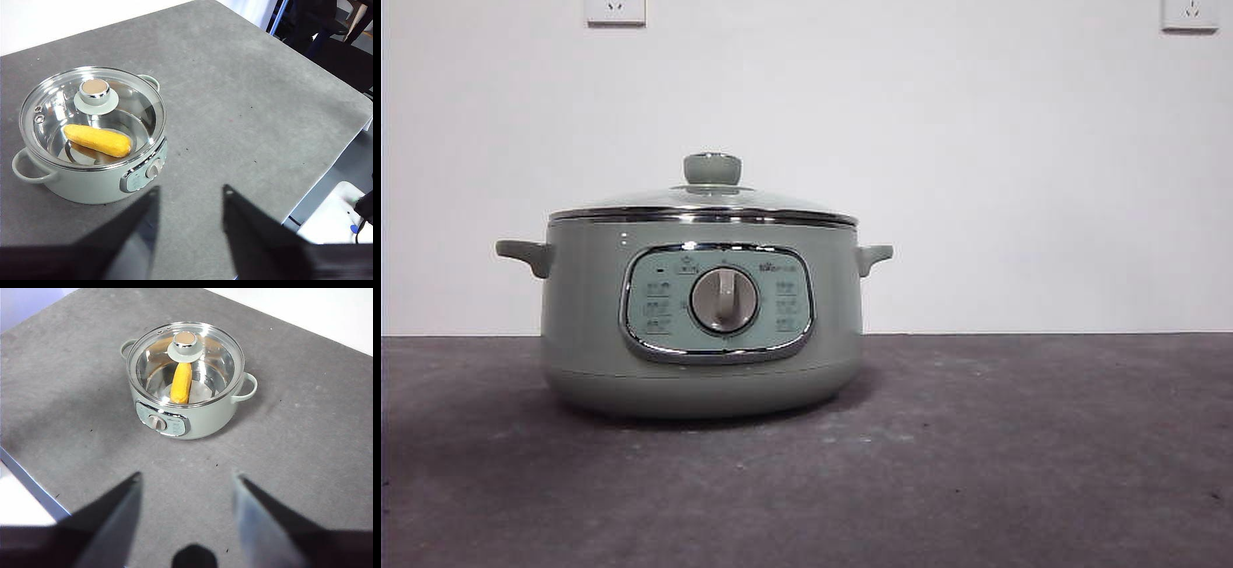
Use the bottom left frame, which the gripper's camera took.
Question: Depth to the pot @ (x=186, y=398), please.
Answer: 0.563 meters.

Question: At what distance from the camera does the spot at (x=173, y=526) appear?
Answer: 0.495 meters.

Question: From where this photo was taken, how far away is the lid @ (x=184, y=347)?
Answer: 0.471 meters.

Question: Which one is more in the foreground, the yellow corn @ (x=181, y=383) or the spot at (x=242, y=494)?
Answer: The spot at (x=242, y=494).

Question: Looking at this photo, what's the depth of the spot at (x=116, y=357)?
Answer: 0.731 meters.

